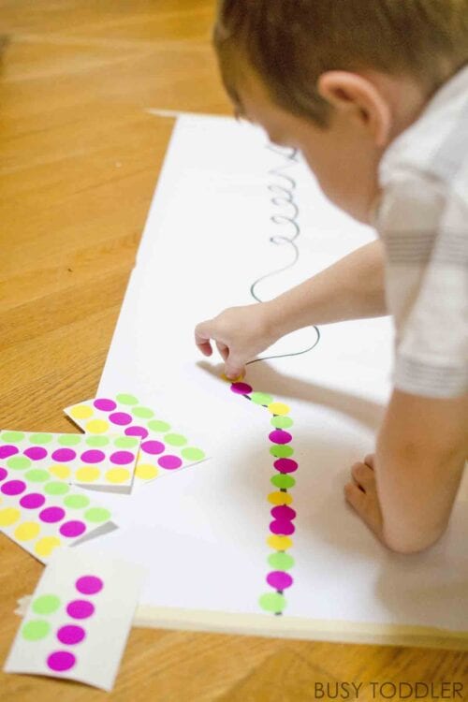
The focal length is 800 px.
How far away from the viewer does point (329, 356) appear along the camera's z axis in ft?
2.64

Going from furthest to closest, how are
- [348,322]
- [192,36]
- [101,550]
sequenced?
[192,36] → [348,322] → [101,550]

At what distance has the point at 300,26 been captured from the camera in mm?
485

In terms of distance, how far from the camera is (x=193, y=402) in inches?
28.8

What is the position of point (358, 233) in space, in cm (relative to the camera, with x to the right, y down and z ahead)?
(17, -16, 105)

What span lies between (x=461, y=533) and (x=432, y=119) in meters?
0.32

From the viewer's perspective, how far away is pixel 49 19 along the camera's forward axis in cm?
181

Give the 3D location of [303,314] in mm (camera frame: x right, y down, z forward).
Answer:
(65, -34, 745)

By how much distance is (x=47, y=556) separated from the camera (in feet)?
1.85

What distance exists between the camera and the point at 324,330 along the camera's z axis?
842 millimetres

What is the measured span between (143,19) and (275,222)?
1101 millimetres

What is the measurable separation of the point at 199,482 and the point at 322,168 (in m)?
0.27

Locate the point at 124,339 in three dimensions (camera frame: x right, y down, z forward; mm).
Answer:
(-111, -12, 804)

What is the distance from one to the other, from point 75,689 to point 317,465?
273 mm

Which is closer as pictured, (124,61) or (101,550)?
(101,550)

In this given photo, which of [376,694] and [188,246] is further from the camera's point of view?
[188,246]

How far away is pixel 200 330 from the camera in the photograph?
774 mm

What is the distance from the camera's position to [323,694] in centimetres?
50

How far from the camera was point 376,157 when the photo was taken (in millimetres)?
523

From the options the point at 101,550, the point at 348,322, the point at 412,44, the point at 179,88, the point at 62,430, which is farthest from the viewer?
the point at 179,88

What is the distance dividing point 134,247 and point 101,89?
24.1 inches

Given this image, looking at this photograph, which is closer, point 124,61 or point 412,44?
point 412,44

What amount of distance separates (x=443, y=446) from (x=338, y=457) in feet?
0.52
